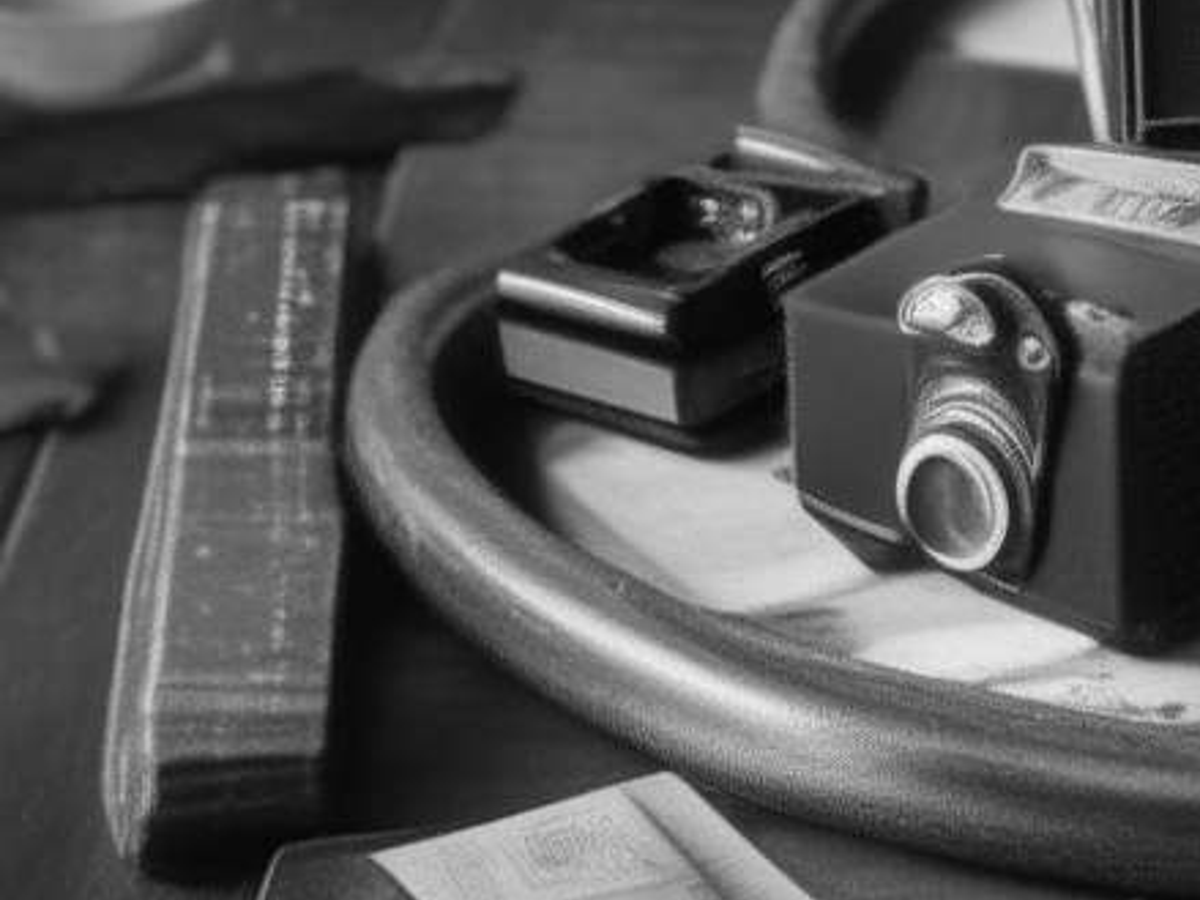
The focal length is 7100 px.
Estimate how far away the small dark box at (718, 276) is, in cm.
118.1
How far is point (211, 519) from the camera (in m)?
1.152
